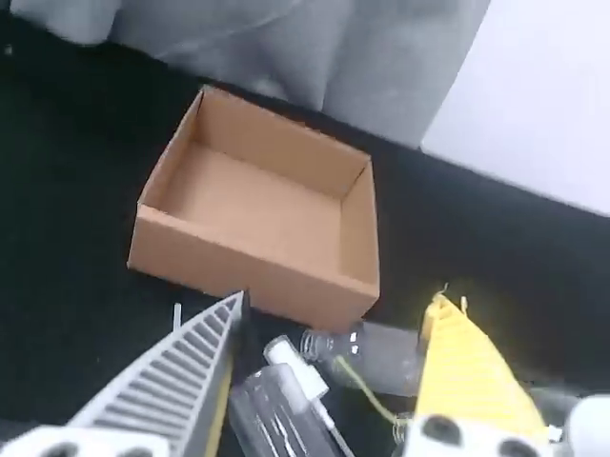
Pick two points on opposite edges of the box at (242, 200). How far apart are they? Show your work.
Physical size: about 16.5 cm
Edges: (151, 171), (377, 244)
Size in pixels = sqrt((377 - 151)^2 + (244 - 171)^2) = 237 px
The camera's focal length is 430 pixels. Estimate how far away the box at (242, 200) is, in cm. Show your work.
Distance from the camera = focal length * physical size / size in pixels = 430 * 16.5 / 237 = 29.9 cm
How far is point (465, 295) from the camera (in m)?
0.39
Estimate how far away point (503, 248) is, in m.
0.47
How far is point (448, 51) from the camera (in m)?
0.48
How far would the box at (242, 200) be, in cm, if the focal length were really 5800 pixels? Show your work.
Distance from the camera = focal length * physical size / size in pixels = 5800 * 16.5 / 237 = 403.8 cm
